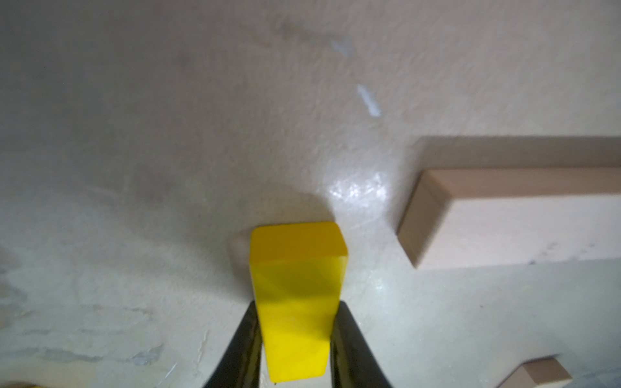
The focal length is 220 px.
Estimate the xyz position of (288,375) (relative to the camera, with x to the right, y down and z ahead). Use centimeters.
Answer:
(-0.7, 8.0, 9.9)

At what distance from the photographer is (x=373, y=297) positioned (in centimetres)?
9.9

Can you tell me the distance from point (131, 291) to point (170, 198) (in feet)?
0.160

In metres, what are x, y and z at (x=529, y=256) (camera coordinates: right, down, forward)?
(0.077, 0.021, 0.073)

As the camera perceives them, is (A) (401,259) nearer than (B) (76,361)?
Yes

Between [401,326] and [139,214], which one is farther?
[401,326]

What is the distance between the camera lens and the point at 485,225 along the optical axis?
2.51 inches

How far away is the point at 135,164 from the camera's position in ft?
0.186

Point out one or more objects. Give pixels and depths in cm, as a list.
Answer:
- yellow plank [298, 268]: 6.8 cm
- mottled tabletop [151, 151]: 5.5 cm
- pale wood plank [517, 231]: 6.6 cm

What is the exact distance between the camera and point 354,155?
0.200 ft

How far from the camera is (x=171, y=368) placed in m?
0.120

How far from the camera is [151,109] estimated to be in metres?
0.050

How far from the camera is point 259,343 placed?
0.086m

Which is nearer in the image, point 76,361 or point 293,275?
point 293,275

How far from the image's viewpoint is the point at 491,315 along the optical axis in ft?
0.396

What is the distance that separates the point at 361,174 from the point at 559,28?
5.2 cm

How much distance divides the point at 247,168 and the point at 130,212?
0.125ft
